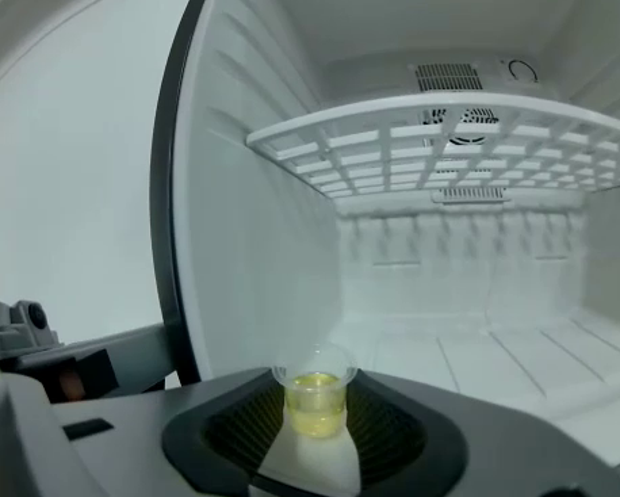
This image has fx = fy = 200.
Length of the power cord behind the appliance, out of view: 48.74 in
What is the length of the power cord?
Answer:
48.74 in
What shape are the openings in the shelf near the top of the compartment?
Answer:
Roughly rectangular
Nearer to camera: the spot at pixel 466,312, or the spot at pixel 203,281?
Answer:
The spot at pixel 203,281
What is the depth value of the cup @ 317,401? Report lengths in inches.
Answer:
Approx. 3.5 inches
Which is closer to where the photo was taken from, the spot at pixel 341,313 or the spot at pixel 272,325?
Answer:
The spot at pixel 272,325
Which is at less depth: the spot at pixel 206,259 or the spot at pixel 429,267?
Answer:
The spot at pixel 206,259
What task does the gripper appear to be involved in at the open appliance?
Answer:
Moving a cup of liquid
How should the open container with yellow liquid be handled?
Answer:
Keep it upright and move it slowly so that nothing spills.
